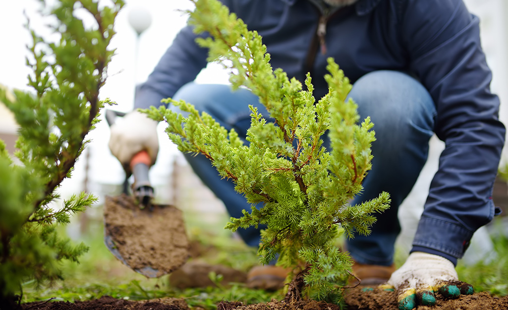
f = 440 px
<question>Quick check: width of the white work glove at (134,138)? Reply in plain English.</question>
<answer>Around 10.9 centimeters across.</answer>
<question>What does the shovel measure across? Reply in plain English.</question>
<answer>Close to 16.6 centimeters.</answer>
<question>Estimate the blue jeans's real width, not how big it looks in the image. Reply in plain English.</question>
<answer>roughly 37.6 centimeters</answer>
